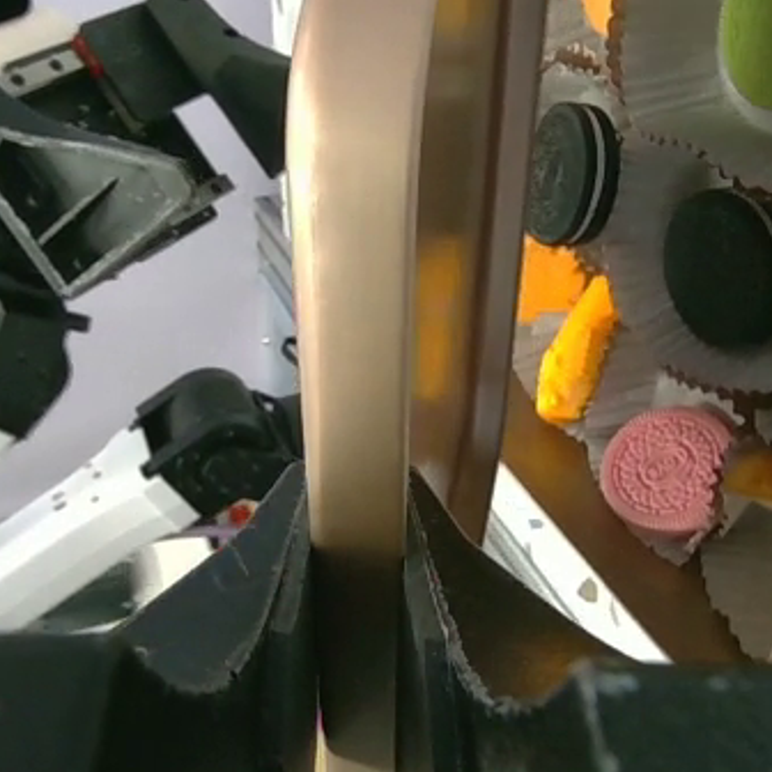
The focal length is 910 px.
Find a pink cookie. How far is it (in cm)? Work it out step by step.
Position in the image: (665, 456)
Endpoints: (651, 537), (674, 408)
Size in the image = √((674 − 651)² + (537 − 408)²) = 131 px
Real size ≈ 4.4 cm
Distance = focal length × real size ÷ size in the image = 910 × 4.4 ÷ 131 = 30.6 cm
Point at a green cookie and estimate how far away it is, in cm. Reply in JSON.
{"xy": [768, 8], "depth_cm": 23.1}
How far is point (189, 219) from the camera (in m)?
0.409
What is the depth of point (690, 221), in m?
0.270
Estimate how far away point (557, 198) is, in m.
0.288
